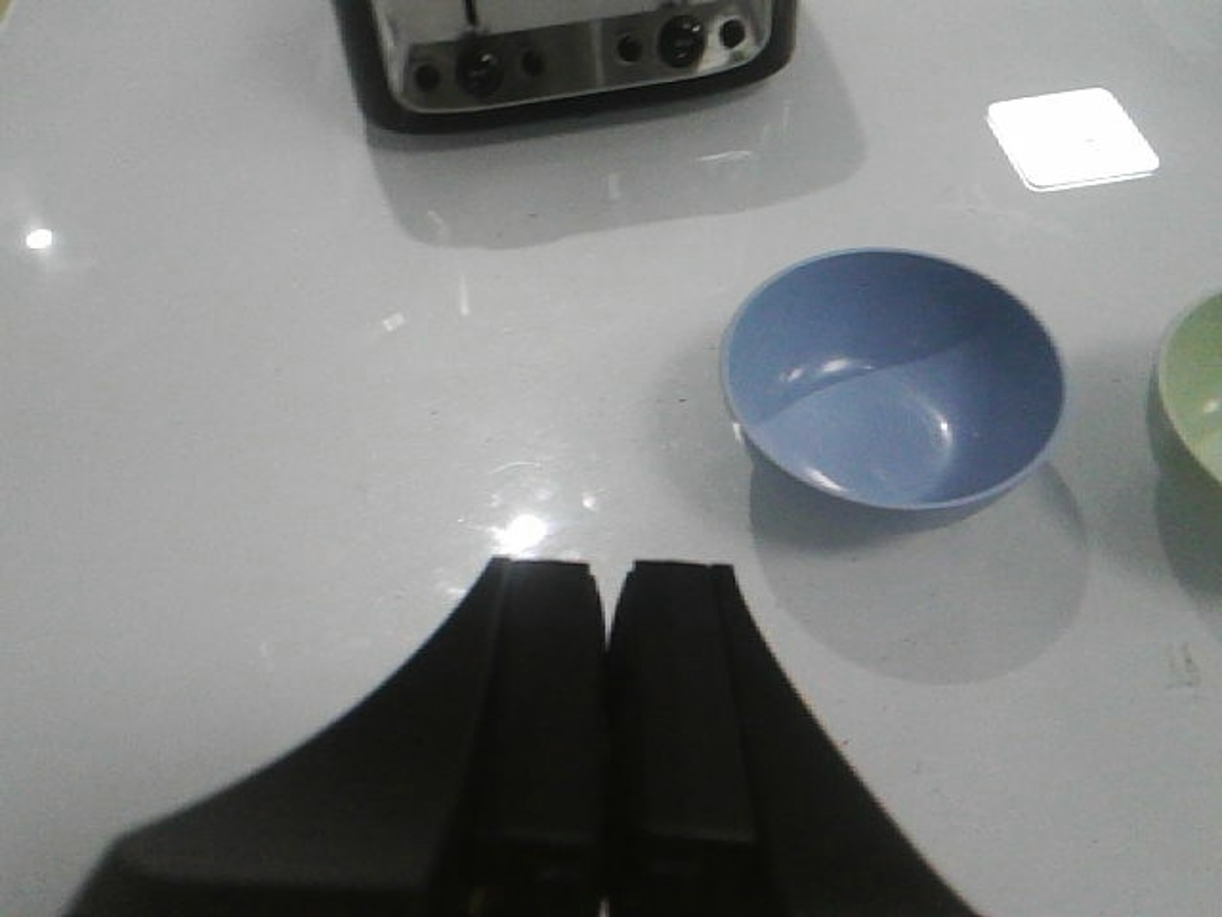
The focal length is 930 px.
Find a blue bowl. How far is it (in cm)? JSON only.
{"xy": [884, 373], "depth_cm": 43.2}
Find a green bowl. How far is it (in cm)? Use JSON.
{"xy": [1186, 392], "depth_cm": 39.6}
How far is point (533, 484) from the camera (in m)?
0.420
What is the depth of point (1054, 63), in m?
0.576
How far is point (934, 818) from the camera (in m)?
0.328
